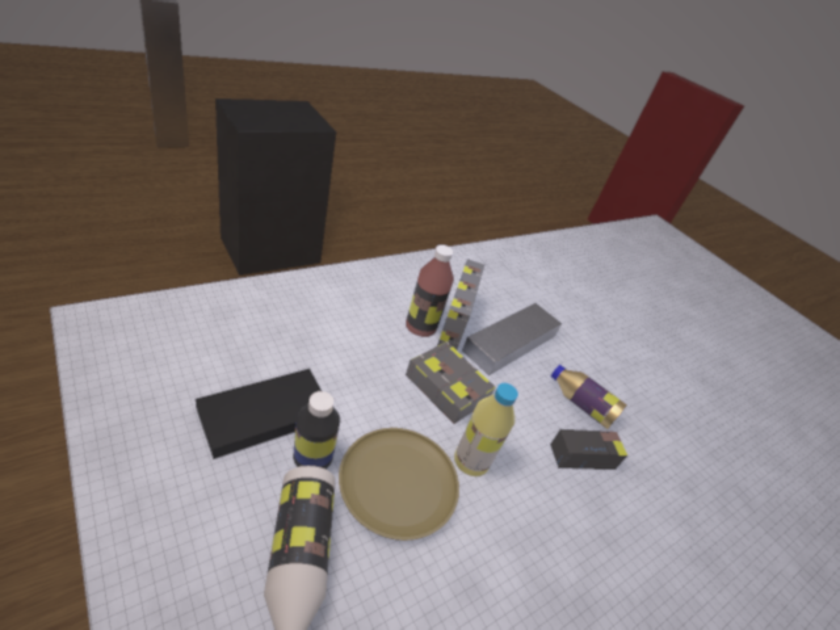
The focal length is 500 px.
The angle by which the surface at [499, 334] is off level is 0 deg.
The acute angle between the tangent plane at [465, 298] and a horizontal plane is 0 deg.
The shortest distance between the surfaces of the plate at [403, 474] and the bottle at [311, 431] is 13 millimetres.
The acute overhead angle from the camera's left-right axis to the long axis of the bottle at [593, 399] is 44 deg.
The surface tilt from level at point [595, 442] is 0 deg.
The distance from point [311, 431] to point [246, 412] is 133 millimetres.
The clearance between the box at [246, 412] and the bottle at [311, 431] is 17 millimetres.
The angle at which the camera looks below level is 40 deg.
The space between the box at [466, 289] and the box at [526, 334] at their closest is 10 millimetres.
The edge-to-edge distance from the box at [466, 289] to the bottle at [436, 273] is 9 millimetres.
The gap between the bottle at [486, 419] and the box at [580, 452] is 113 millimetres.
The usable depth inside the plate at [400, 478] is 11 millimetres.
